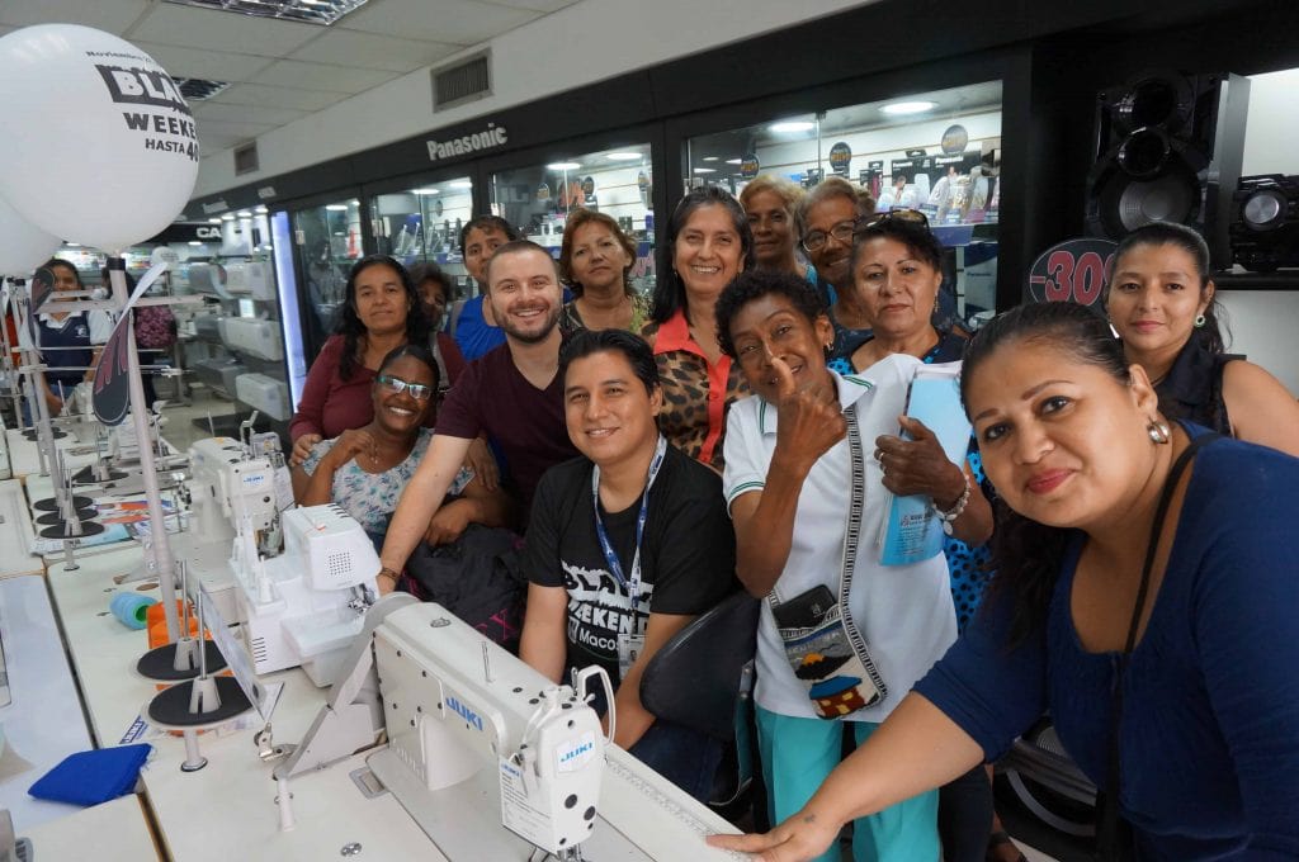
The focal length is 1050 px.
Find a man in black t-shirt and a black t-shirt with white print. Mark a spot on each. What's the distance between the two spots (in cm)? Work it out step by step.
Man in black t-shirt: pixel (626, 548), depth ≈ 203.9 cm
Black t-shirt with white print: pixel (665, 553), depth ≈ 199.3 cm
Gap across the image ≈ 7.8 cm
Depth gap = 203.9 − 199.3 = 4.6 cm
Total distance = √(gap across the image² + depth gap²) = √(7.8² + 4.6²) = 9.1 cm
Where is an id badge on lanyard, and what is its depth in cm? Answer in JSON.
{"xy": [614, 564], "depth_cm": 202.6}
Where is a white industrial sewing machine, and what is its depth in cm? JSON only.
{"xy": [270, 577], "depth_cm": 202.3}
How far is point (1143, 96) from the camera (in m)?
2.64
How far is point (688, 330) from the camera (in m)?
2.51
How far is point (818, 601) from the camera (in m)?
1.91
